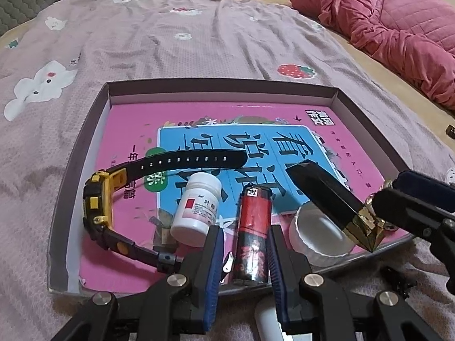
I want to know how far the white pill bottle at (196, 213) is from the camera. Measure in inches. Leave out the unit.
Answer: 5.8
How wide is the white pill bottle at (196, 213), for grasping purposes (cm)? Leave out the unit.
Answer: 2.6
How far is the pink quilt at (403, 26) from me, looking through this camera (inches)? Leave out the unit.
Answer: 25.9
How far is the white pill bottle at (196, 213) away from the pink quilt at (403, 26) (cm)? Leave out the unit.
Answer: 95.9
